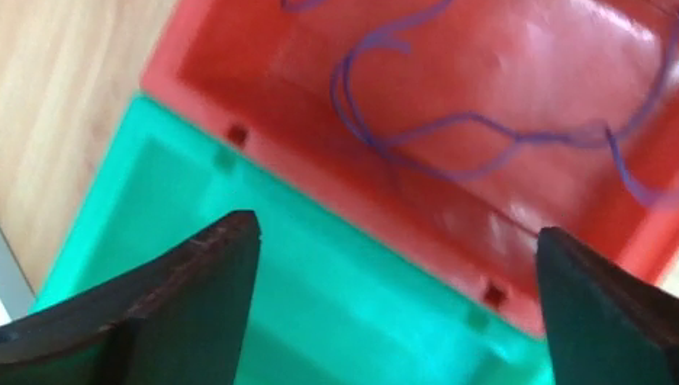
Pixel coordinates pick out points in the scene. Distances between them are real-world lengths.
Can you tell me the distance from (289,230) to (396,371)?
77mm

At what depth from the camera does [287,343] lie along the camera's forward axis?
11.29 inches

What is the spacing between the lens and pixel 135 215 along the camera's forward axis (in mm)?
225

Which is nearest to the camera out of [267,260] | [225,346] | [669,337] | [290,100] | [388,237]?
[669,337]

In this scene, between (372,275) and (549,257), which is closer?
(549,257)

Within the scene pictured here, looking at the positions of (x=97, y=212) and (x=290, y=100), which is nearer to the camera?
(x=97, y=212)

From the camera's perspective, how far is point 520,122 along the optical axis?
24.1cm

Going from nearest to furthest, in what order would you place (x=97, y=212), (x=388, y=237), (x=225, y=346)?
(x=225, y=346)
(x=388, y=237)
(x=97, y=212)

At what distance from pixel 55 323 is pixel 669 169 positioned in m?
0.188

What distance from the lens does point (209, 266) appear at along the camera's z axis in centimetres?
11.7

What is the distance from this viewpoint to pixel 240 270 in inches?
5.43

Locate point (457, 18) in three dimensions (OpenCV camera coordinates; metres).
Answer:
(0.046, -0.068, 0.238)

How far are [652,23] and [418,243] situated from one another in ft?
0.419

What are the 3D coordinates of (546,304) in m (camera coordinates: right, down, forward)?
(0.045, 0.024, 0.133)

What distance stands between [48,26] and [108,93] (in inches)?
1.55

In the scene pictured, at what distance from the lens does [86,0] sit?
27.7 centimetres

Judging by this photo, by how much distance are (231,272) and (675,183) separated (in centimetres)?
14.6

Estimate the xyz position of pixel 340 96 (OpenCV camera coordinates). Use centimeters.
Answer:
(0.1, -3.9, 25.5)

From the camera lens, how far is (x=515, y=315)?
0.590 feet

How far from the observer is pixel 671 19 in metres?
0.218

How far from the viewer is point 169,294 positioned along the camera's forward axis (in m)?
0.099

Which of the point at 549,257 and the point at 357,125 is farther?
the point at 357,125

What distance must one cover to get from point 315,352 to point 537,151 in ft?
0.429
